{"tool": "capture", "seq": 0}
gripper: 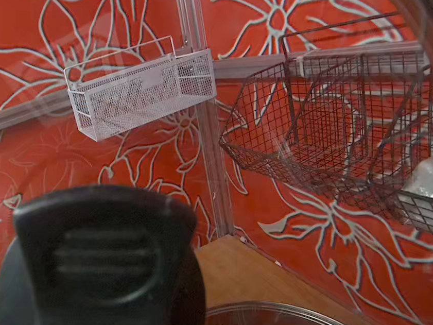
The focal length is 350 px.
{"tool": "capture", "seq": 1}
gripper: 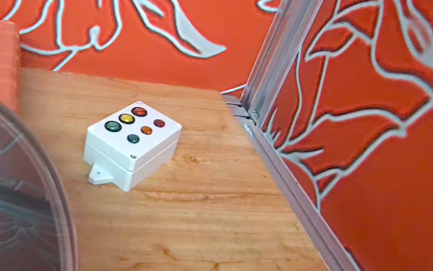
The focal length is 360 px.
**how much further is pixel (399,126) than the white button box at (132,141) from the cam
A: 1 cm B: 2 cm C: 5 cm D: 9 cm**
D

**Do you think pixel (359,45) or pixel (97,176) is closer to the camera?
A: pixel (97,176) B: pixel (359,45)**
A

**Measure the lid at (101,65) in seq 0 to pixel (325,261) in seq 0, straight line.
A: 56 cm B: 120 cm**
A

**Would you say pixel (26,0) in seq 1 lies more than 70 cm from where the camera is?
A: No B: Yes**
A

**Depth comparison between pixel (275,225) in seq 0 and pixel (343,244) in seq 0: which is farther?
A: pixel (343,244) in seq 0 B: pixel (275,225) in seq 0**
B

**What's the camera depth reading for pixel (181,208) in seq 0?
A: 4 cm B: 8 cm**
B

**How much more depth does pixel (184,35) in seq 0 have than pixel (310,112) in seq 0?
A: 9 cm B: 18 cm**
B

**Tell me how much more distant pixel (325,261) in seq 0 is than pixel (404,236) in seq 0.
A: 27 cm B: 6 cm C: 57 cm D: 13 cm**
D

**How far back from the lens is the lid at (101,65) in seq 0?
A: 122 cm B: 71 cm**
B

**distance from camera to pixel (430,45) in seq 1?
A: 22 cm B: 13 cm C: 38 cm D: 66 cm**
C

